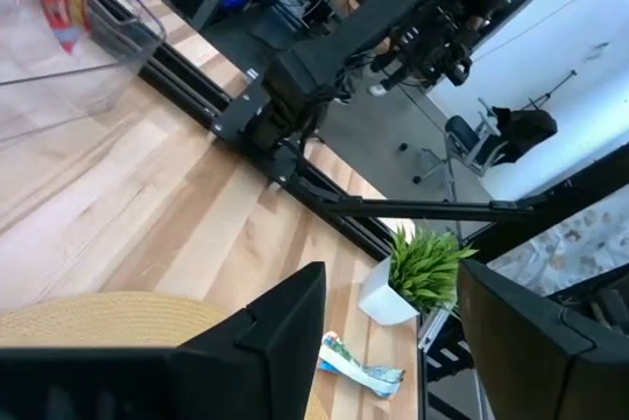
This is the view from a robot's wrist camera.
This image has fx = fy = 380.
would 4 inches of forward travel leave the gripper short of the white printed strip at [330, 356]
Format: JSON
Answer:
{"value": true}
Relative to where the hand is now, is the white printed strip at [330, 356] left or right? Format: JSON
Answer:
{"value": "left"}
